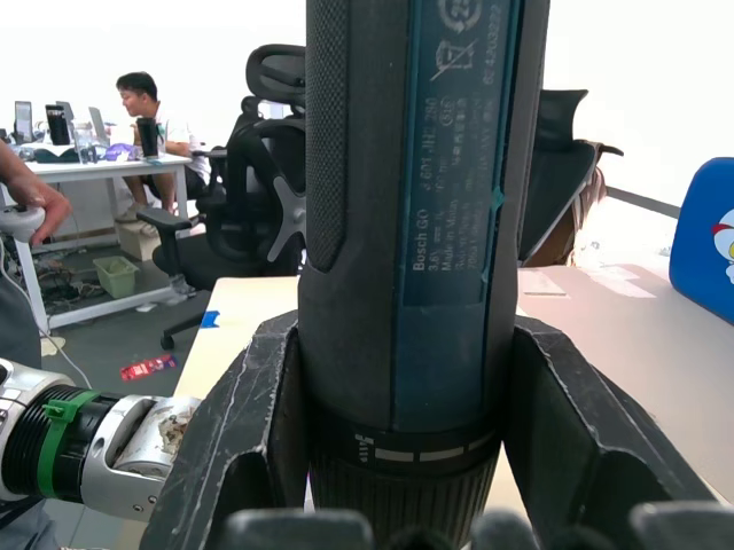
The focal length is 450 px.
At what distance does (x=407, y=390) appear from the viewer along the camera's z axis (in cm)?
6.7

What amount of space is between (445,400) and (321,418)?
0.021 metres

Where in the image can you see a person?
[139, 102]

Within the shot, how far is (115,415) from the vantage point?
226 mm

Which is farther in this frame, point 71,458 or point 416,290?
point 71,458

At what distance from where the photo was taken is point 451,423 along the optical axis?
0.230ft

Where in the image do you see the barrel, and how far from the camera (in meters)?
(414, 230), 0.060 meters

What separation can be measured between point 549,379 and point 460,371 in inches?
0.50

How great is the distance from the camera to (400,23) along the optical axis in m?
0.055

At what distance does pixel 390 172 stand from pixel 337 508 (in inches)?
2.40

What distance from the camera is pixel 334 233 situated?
6.4cm

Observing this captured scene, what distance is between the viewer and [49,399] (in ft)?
0.746

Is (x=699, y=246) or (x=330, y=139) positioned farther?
(x=699, y=246)

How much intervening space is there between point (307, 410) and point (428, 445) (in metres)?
0.021

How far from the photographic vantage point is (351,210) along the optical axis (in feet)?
0.202

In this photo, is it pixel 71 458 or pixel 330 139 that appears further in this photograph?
pixel 71 458

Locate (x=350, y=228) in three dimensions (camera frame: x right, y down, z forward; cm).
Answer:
(-0.3, -0.6, 6.2)

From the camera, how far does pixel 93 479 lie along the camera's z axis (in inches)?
8.15

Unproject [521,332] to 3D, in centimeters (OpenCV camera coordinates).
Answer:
(2.5, 1.1, 7.5)
